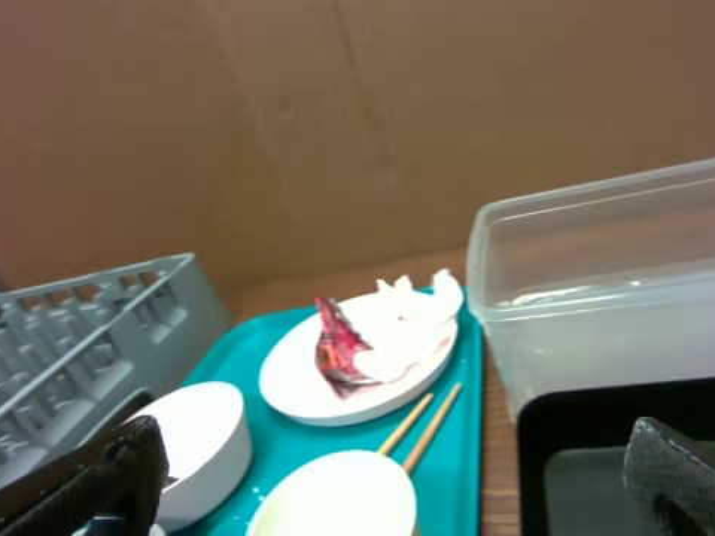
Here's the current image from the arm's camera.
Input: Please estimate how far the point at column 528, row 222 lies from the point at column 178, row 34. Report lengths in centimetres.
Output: 46.1 cm.
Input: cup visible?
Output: Yes.
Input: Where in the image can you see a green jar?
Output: No green jar in view, so I can't say.
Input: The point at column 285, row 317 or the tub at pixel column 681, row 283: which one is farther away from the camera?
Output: The point at column 285, row 317.
